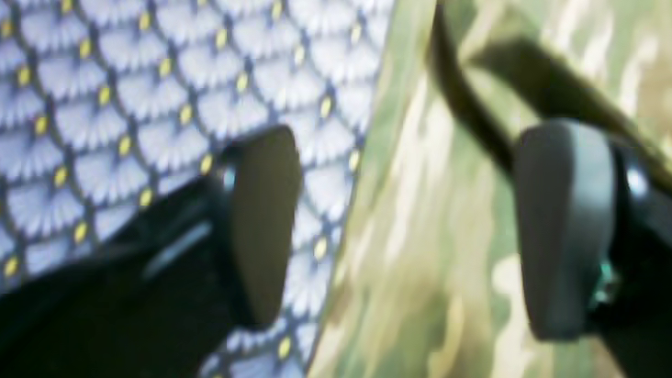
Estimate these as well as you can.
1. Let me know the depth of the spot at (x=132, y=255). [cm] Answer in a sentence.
In this image, the depth of the spot at (x=132, y=255) is roughly 7.4 centimeters.
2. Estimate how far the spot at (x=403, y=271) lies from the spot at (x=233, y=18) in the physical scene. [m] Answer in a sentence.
The Euclidean distance from the spot at (x=233, y=18) to the spot at (x=403, y=271) measures 0.143 meters.
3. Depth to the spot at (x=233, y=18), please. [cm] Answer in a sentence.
The camera sees the spot at (x=233, y=18) at a depth of 24.4 centimeters.
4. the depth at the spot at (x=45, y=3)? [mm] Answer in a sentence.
The spot at (x=45, y=3) has a depth from the camera of 264 millimeters.
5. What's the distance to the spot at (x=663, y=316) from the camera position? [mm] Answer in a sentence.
The z-distance from the camera to the spot at (x=663, y=316) is 67 millimeters.
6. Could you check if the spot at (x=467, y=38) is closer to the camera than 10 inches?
Yes.
